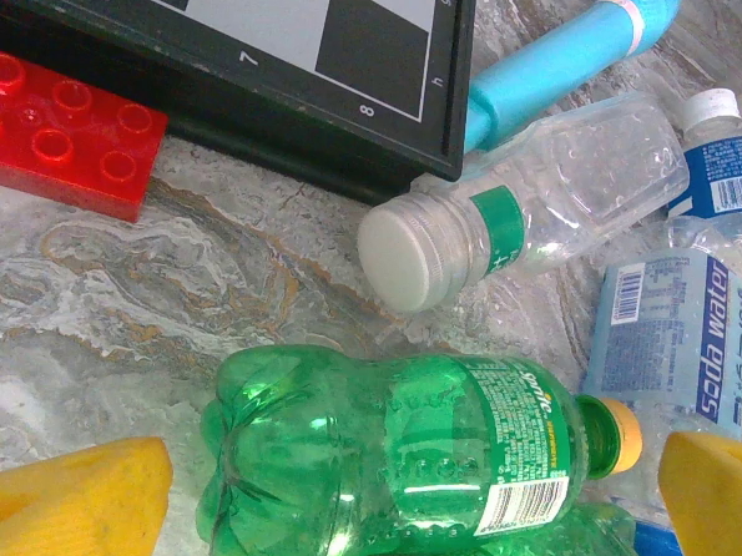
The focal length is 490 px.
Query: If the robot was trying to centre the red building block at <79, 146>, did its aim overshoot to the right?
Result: Yes.
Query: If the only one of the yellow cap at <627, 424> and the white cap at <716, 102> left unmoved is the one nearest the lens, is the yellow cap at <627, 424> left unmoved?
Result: Yes.
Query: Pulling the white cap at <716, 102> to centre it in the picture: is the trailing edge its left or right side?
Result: Right.
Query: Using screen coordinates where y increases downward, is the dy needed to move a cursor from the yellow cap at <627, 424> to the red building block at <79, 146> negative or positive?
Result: Negative.
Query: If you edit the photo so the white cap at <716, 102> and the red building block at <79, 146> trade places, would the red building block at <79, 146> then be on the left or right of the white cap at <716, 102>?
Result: Right.
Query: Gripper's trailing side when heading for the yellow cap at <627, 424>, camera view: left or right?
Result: Left.
